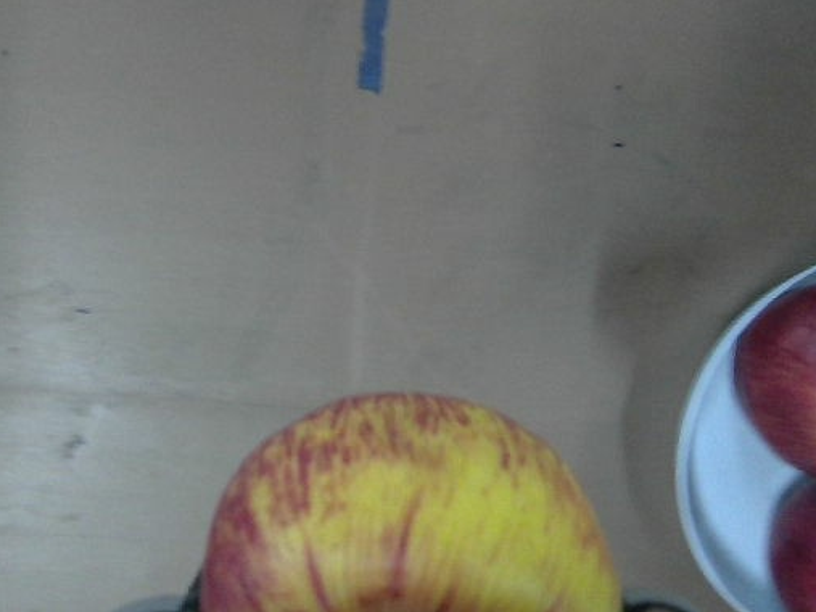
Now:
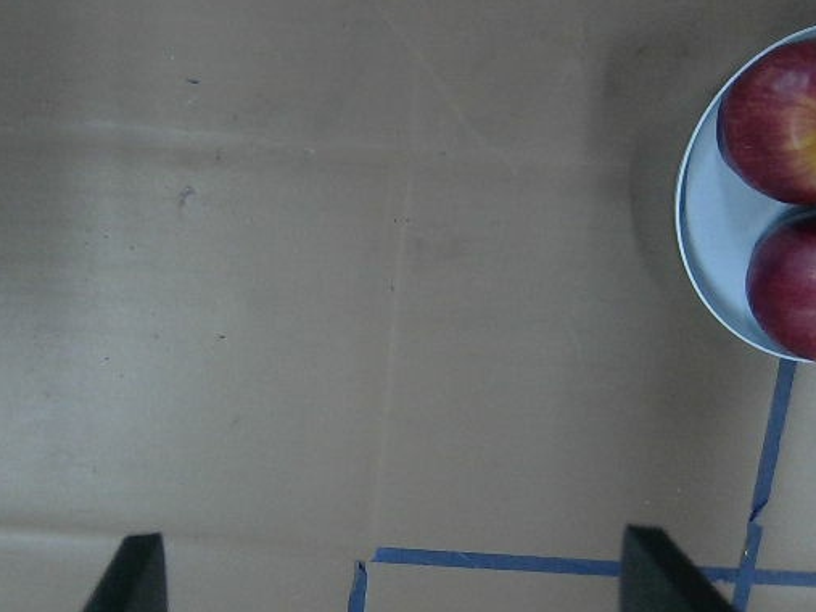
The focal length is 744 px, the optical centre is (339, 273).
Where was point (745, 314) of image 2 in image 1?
[765, 585]
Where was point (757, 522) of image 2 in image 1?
out of view
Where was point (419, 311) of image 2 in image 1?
hidden
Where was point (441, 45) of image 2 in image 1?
[389, 265]
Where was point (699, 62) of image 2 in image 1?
[707, 282]
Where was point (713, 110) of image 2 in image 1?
[726, 346]
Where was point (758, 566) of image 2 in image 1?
out of view
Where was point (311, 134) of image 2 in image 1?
[228, 372]
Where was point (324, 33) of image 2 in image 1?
[242, 251]
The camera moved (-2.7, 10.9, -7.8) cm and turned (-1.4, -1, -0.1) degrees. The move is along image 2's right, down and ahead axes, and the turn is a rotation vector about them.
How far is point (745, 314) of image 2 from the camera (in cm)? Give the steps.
Same point in image 1: (765, 585)
Lens distortion: small
Without the rotation = (765, 585) rotated by (1.4, 1, 0.1) degrees = (778, 568)
Parallax in y = 568 - 314 = 254 px
Pixels from centre = 568 - 273 = 295 px
Depth = (focal length * move down - pixels from centre * move ahead) / parallax = (744 * 10.9 - 295 * (-7.8)) / 254 = (8109.6 - (-2301)) / 254 = 10410.6 / 254 = 41.0 cm
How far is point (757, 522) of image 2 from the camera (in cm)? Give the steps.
Same point in image 1: out of view, so can't triangulate
Depth by eye: about 44.5 cm
